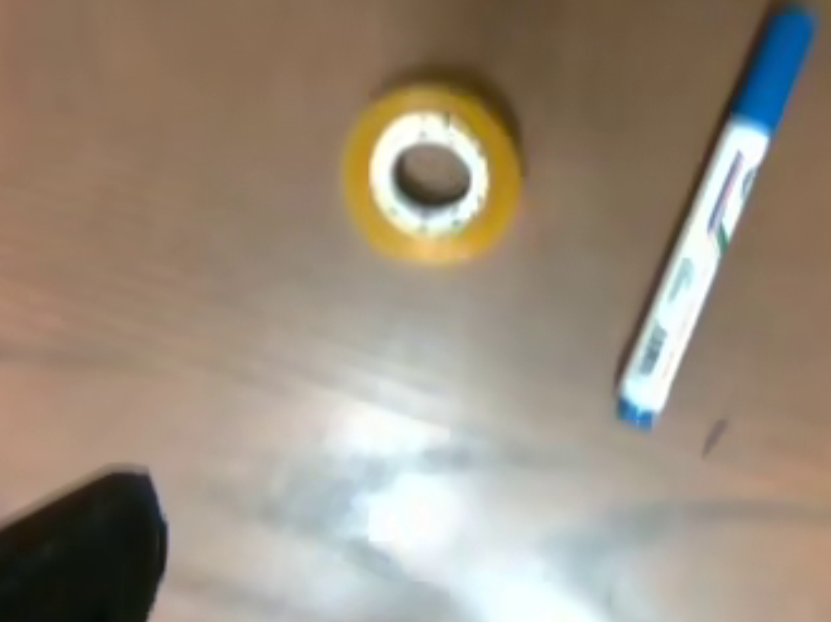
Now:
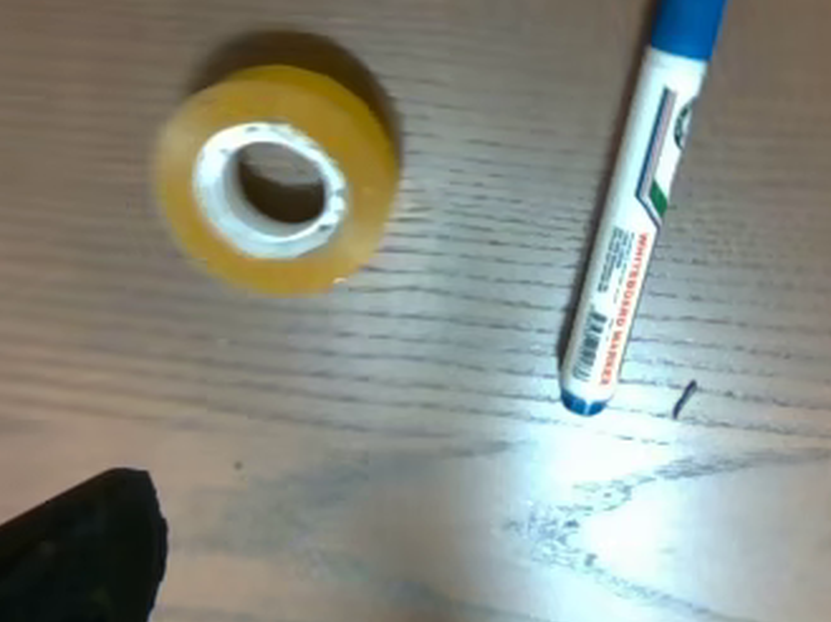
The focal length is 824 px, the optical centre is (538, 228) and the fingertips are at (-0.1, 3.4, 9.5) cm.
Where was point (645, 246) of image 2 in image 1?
[706, 278]
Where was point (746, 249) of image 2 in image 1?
[783, 302]
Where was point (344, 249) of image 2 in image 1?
[472, 233]
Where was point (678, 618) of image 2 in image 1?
out of view
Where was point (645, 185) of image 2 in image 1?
[713, 225]
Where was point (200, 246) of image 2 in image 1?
[360, 211]
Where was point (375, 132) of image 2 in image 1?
[511, 151]
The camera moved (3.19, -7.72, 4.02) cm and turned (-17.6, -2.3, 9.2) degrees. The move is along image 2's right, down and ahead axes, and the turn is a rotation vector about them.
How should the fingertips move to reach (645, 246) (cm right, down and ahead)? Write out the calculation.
Match in image 1: (706, 278)
Lens distortion: small
Corrected for the turn = (706, 278) rotated by (17.6, 2.3, -9.2) degrees = (732, -11)
Disparity in y = -11 - 246 = -257 px
Pixels from centre = -11 - 228 = -239 px
Depth = (focal length * move down - pixels from centre * move ahead) / disparity = (824 * (-7.72) - (-239) * 4.02) / (-257) = (-6361.28 - (-960.78)) / (-257) = -5400.5 / (-257) = 21.0 cm
Right of the camera = (x - centre x) * depth / focal length = (645 - 538) * 21.0 / 824 = 2.7 cm
Down from the camera = (y - centre y) * depth / focal length = (246 - 228) * 21.0 / 824 = 0.5 cm
From the fingertips = (right, down, depth) - fingertips = (2.7, 0.5, 21.0) - (-0.1, 3.4, 9.5) = (2.8, -2.9, 11.5) cm
If I closed now, would that point be between the fingertips? no
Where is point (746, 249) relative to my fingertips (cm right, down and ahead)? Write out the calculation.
Match in image 1: (783, 302)
Lens distortion: small
Corrected for the turn = (783, 302) rotated by (17.6, 2.3, -9.2) degrees = (815, 1)
Disparity in y = 1 - 249 = -248 px
Pixels from centre = 1 - 228 = -227 px
Depth = (focal length * move down - pixels from centre * move ahead) / disparity = (824 * (-7.72) - (-227) * 4.02) / (-248) = (-6361.28 - (-912.54)) / (-248) = -5448.74 / (-248) = 22.0 cm
Right of the camera = (x - centre x) * depth / focal length = (746 - 538) * 22.0 / 824 = 5.6 cm
Down from the camera = (y - centre y) * depth / focal length = (249 - 228) * 22.0 / 824 = 0.6 cm
From the fingertips = (right, down, depth) - fingertips = (5.6, 0.6, 22.0) - (-0.1, 3.4, 9.5) = (5.7, -2.8, 12.5) cm
If I closed now, would that point be between the fingertips? no
